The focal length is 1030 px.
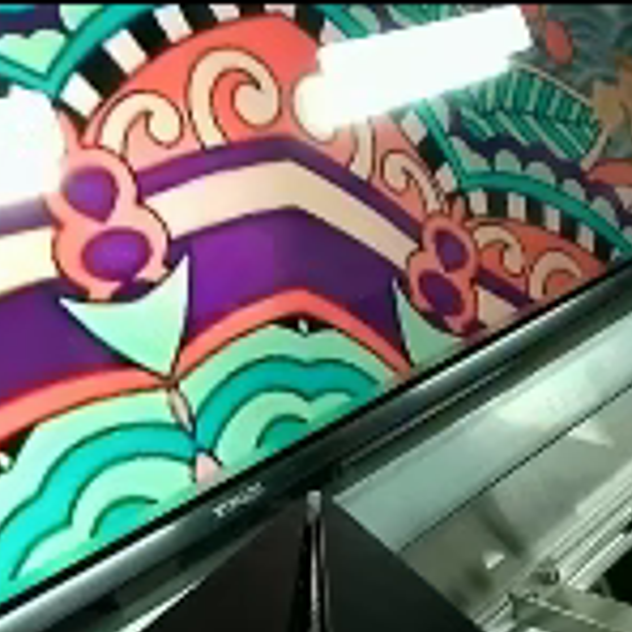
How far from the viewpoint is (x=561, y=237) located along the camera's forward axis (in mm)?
630

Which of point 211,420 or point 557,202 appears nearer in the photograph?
point 211,420

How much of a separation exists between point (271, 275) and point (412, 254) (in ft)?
0.315

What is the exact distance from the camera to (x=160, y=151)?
452 millimetres

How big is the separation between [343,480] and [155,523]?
100mm

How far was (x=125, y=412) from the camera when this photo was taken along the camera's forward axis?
0.420 m

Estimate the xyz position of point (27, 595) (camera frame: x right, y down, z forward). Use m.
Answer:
(-0.109, 0.105, 0.380)

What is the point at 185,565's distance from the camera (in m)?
0.427

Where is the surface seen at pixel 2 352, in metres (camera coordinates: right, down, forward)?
(-0.120, 0.014, 0.390)

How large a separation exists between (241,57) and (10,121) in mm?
127

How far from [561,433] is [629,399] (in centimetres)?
7.5

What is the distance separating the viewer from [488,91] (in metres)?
0.606

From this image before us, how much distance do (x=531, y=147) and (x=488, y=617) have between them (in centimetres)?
28.0

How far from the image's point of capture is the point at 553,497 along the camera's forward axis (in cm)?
57.1

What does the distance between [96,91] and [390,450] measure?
217 millimetres

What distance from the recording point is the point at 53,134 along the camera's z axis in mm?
421

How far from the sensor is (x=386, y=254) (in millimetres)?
531

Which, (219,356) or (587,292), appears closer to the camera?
(219,356)

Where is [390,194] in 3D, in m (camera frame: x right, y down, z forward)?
(0.039, -0.063, 0.540)

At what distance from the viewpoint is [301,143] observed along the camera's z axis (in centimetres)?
50.6
